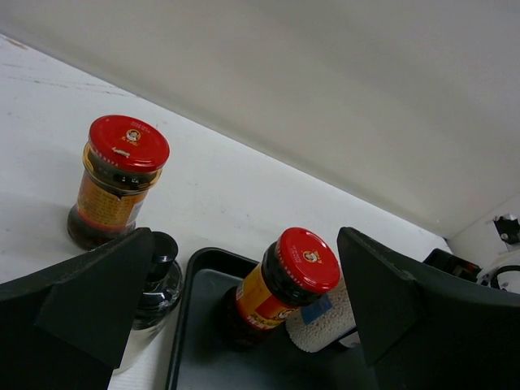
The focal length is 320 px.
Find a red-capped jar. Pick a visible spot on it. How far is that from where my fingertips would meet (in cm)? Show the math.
Where the fingertips would meet: pixel (243, 234), depth ≈ 14.9 cm
Red-capped jar: pixel (125, 152), depth ≈ 24.6 cm
Forward = object depth - fingertip depth = 24.6 - 14.9 = 9.7 cm
Right of the fingertips ≈ -9.5 cm
Down from the fingertips ≈ -5.3 cm
Straight-line distance = √(forward² + right² + down²) = √(9.7² + (-9.5)² + (-5.3)²) = 14.6 cm
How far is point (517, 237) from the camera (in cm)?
28.3
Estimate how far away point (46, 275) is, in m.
0.089
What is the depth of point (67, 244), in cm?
31.8
